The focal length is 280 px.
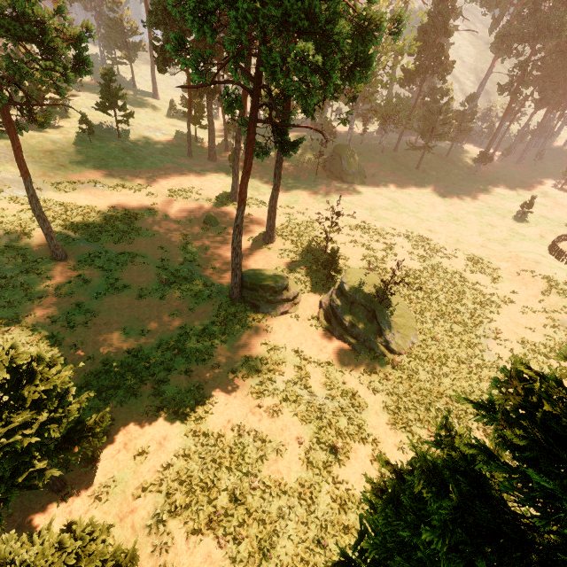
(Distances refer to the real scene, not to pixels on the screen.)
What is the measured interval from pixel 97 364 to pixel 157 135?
45849 millimetres

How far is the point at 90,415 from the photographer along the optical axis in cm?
1434

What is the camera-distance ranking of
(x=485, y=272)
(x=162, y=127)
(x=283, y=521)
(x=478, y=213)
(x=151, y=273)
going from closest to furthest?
1. (x=283, y=521)
2. (x=151, y=273)
3. (x=485, y=272)
4. (x=478, y=213)
5. (x=162, y=127)

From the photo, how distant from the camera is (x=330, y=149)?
56.0 metres

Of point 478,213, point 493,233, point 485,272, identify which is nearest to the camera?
point 485,272

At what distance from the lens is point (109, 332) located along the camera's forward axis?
18312 mm

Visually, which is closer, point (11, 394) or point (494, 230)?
point (11, 394)

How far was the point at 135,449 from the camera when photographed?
1302 cm

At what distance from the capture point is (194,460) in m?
12.9

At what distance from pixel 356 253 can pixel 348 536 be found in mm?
23849

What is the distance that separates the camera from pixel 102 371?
16.4 m

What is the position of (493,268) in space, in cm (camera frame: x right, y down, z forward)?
(2313, -161, 3130)

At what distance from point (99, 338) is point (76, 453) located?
871cm

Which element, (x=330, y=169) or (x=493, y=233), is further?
(x=330, y=169)

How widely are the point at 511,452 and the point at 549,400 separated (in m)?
0.83

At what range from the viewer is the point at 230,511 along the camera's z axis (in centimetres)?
1137

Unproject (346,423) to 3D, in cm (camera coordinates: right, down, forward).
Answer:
(356, 783, 1591)

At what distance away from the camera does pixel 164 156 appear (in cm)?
4306

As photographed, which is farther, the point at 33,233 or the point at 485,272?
the point at 485,272

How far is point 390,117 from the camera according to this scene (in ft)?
189

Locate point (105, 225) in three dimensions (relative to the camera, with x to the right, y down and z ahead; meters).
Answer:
(-16.63, -5.43, 26.55)

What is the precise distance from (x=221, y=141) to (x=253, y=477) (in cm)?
5713

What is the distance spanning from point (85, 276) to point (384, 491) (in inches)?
907
